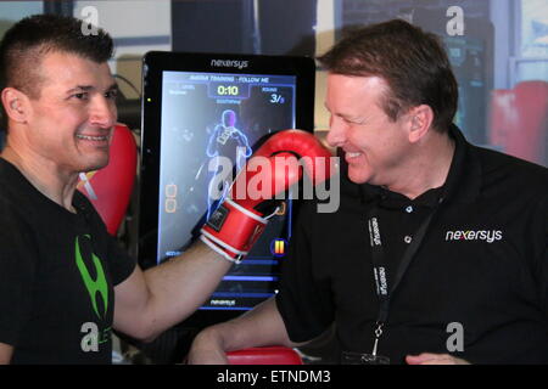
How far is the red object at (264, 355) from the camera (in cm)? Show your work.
Edge pixels: (227, 355), (300, 355)
True span ~ 21.0 cm
Span in pixels = 300 - 227 = 73 px
Focal length ~ 730 px
Depth = focal length * true span / span in pixels = 730 * 21.0 / 73 = 210.0 cm
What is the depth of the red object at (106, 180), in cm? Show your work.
Edge pixels: (132, 131), (104, 224)
True span ~ 33.9 cm
Span in pixels = sqrt((132 - 104)**2 + (224 - 131)**2) = 97 px
Depth = focal length * true span / span in pixels = 730 * 33.9 / 97 = 255.1 cm
